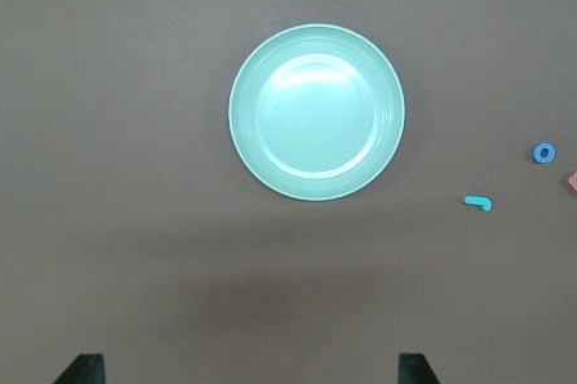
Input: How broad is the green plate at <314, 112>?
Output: Just about 19.9 centimetres.
